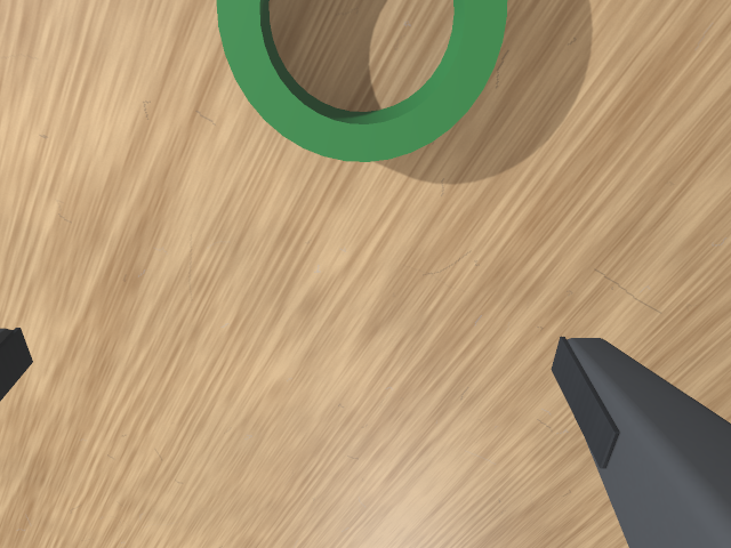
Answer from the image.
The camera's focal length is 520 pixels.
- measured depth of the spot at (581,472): 351 millimetres
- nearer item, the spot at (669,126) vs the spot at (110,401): The spot at (669,126)
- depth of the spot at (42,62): 219 millimetres
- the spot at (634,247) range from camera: 268 millimetres
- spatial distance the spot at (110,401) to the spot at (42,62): 191 millimetres
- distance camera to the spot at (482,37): 196 millimetres
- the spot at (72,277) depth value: 270 millimetres
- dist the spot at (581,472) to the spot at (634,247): 170 millimetres
